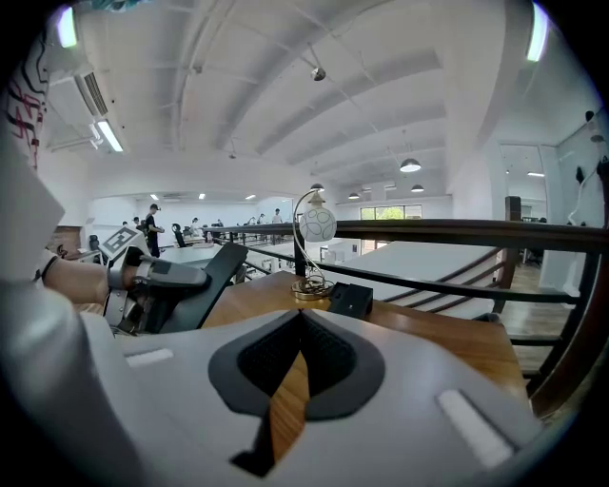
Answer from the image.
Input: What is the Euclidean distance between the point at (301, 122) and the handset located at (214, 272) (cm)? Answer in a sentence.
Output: The distance separating the point at (301, 122) and the handset located at (214, 272) is roughly 481.8cm.
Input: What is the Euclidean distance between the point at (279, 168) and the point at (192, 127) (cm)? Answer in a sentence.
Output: The distance separating the point at (279, 168) and the point at (192, 127) is roughly 365.9cm.
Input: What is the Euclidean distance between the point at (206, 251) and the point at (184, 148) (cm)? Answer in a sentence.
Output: The distance separating the point at (206, 251) and the point at (184, 148) is roughly 467.3cm.
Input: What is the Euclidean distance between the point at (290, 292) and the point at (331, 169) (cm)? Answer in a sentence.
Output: The distance separating the point at (290, 292) and the point at (331, 169) is roughly 649.0cm.
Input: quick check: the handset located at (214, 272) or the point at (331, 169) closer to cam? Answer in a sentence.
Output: Of the handset located at (214, 272) and the point at (331, 169), nearest the camera position is the handset located at (214, 272).
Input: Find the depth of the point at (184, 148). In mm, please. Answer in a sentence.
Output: The depth of the point at (184, 148) is 3621mm.
